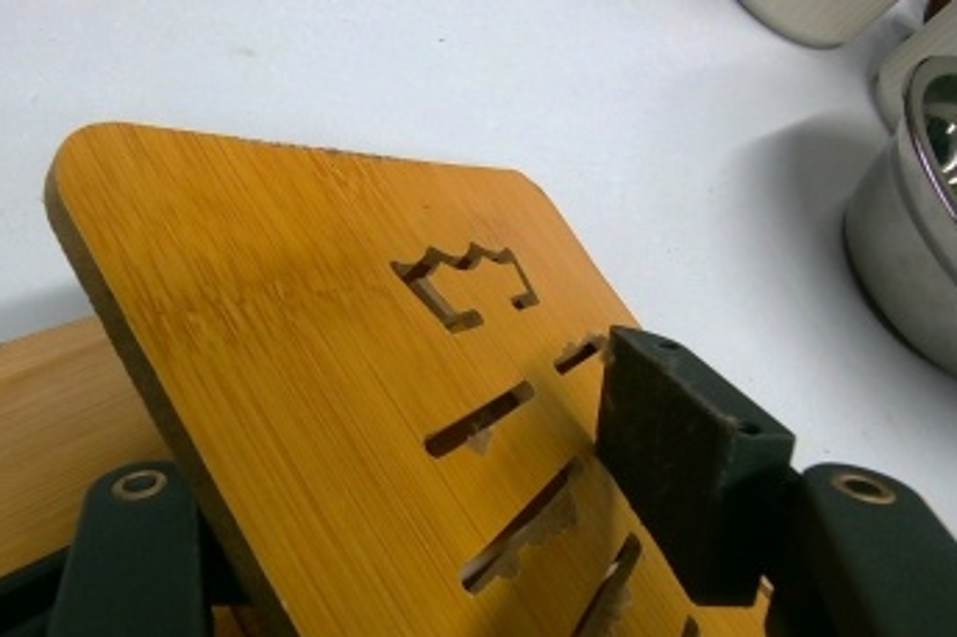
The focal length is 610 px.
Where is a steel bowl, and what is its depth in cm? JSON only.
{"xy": [919, 215], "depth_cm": 18.1}
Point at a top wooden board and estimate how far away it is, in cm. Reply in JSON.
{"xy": [346, 299], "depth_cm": 7.8}
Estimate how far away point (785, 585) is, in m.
0.07
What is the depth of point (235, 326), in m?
0.06
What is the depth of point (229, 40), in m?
0.17
